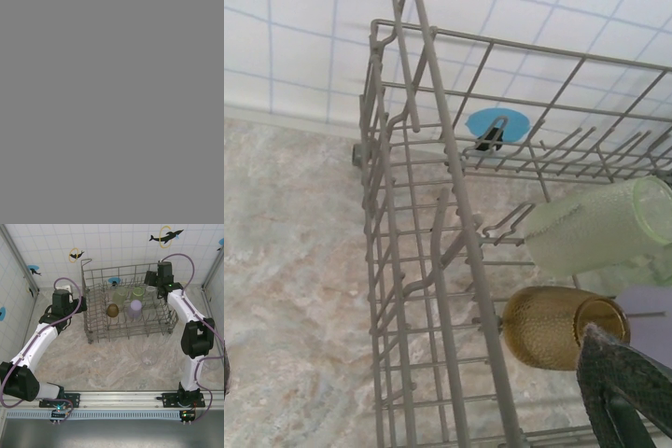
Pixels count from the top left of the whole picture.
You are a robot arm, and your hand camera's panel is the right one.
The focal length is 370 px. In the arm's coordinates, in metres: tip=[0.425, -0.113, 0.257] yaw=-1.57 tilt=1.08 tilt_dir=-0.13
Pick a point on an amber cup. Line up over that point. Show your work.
Amber cup: at (550, 327)
Spot straight below the gripper: (333, 429)
Error right in the image ≈ 0.150 m
Error up in the image ≈ 0.062 m
Image right, in the arm's axes = (cos(yaw), sin(yaw)) = (cos(-1.57), sin(-1.57)) = (0.001, -1.000)
Image up, in the arm's axes = (-sin(yaw), cos(yaw)) = (1.000, 0.001)
Move = error right × image right + error up × image up = 0.150 × (0.001, -1.000) + 0.062 × (1.000, 0.001) = (0.062, -0.150) m
New position = tip + move = (0.425, -0.113) + (0.062, -0.150) = (0.487, -0.263) m
Distance to move = √(0.062² + (-0.150)²) = 0.162 m
Lined up already (within 0.02 m)? 0.162 ≥ 0.02, so no
